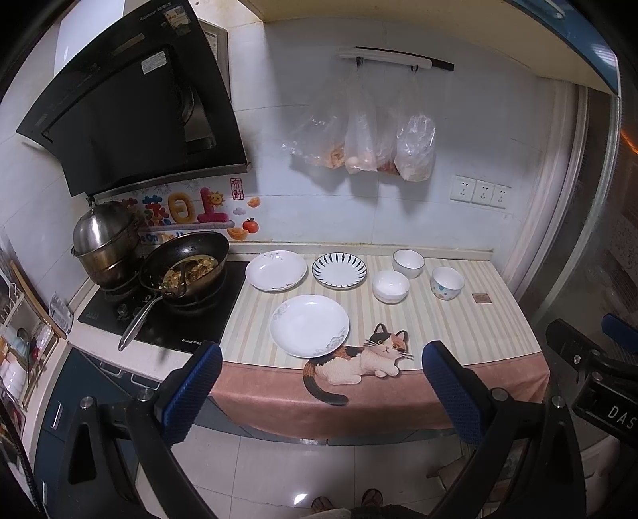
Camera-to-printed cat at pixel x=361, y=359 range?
about 57.6 cm
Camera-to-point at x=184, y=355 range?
about 56.8 cm
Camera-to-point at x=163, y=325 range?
about 63.5 cm
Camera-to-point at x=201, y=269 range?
about 72.1 cm
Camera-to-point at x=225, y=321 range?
about 66.8 cm
